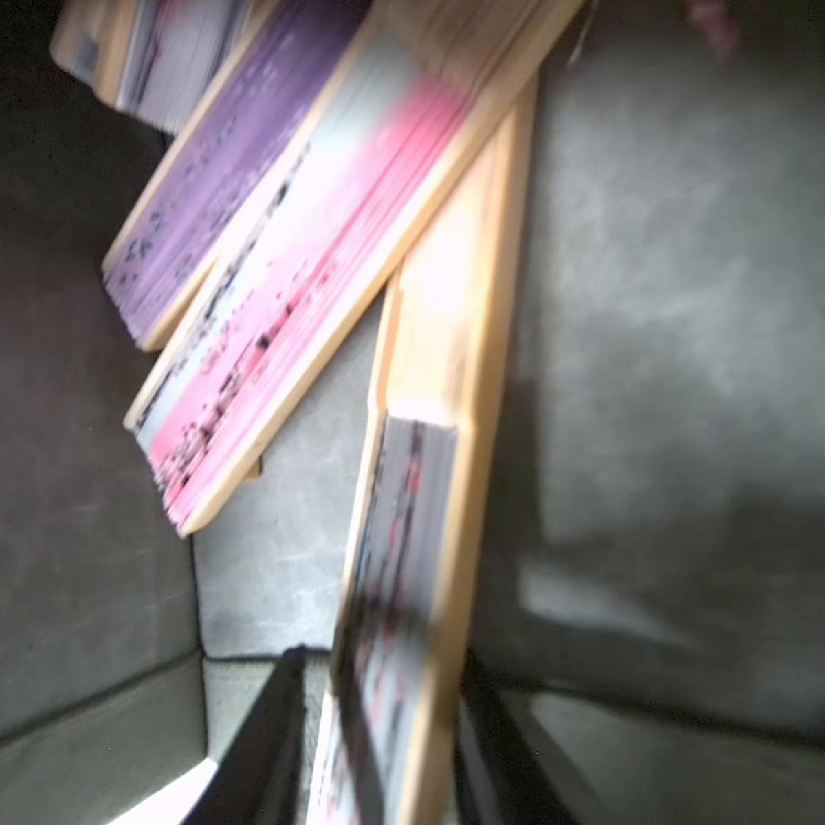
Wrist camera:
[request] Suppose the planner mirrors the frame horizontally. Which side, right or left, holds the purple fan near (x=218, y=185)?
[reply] right
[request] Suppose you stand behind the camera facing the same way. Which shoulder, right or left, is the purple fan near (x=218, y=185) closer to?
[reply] left
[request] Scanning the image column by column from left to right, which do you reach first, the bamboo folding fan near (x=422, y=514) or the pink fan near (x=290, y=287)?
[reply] the pink fan
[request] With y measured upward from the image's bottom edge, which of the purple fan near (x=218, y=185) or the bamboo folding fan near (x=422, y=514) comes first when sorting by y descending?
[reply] the purple fan
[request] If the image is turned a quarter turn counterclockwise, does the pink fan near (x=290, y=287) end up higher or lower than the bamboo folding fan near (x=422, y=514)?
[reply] lower
